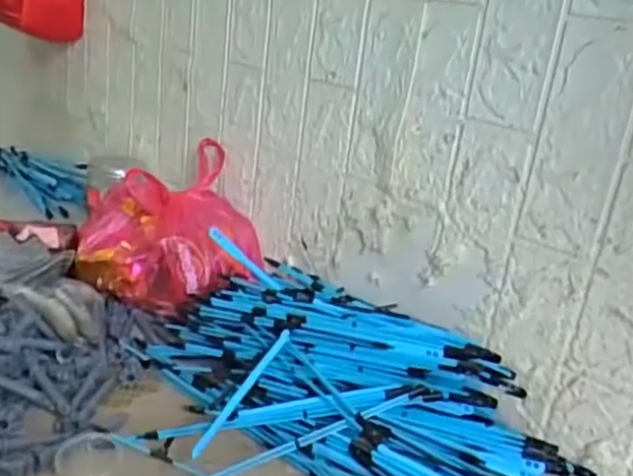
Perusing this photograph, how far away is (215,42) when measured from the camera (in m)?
0.863

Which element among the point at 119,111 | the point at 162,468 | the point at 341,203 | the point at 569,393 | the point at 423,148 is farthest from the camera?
the point at 119,111

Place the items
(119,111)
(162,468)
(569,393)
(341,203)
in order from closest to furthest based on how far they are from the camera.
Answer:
(162,468) → (569,393) → (341,203) → (119,111)

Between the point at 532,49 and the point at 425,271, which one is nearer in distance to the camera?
the point at 532,49

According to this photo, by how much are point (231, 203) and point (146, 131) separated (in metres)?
0.223

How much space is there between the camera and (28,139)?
130.1 cm

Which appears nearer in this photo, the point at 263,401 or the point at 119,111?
the point at 263,401

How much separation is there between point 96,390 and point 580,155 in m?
0.494

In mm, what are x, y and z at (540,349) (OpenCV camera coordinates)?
(211, 105, 613)

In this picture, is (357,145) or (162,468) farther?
(357,145)

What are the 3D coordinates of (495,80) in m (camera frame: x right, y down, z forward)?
(0.165, -0.146, 0.600)

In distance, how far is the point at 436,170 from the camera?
658 millimetres

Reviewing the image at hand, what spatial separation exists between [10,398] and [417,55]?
1.662ft

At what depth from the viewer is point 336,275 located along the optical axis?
0.777 m

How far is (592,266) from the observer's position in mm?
566

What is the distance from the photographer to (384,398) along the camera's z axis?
22.01 inches

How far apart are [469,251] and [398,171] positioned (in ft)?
0.372

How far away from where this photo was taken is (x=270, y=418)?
56.4cm

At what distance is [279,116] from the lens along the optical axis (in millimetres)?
801

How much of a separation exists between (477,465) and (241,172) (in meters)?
0.496

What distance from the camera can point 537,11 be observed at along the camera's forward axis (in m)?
0.564

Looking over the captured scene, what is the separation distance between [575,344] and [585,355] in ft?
0.040

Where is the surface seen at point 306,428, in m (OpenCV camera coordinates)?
(-0.009, 0.164, 0.560)
